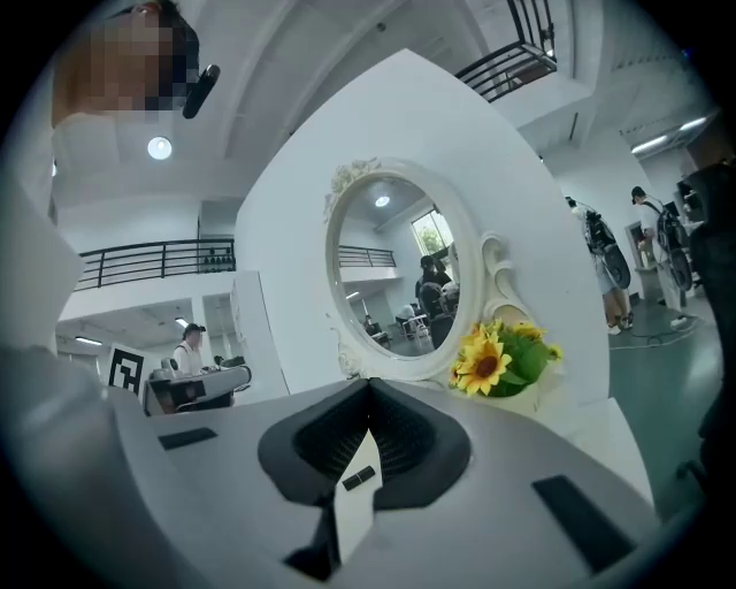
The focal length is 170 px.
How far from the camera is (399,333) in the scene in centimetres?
51.8

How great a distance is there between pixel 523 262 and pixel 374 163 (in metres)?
0.456

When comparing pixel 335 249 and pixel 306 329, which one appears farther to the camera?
pixel 306 329

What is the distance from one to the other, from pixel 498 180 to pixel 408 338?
459mm

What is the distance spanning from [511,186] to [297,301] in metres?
1.036

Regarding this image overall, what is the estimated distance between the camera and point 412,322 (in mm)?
484

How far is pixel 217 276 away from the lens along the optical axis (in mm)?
2767

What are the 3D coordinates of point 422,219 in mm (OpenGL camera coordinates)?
(138, 193, -413)

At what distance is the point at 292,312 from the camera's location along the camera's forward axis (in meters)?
1.051

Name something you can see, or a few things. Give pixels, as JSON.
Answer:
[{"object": "black tube", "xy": [360, 477]}]

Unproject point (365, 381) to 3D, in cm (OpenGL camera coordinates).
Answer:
(-0.2, -5.4, -10.1)

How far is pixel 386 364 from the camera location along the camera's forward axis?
0.508 meters

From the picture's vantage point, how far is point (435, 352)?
1.281 ft

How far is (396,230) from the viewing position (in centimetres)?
48.4

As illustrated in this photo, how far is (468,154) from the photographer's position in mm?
306

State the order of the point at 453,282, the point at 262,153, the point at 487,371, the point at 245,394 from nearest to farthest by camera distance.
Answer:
the point at 487,371, the point at 453,282, the point at 245,394, the point at 262,153

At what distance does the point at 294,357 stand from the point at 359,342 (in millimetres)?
822

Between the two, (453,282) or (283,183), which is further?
(283,183)
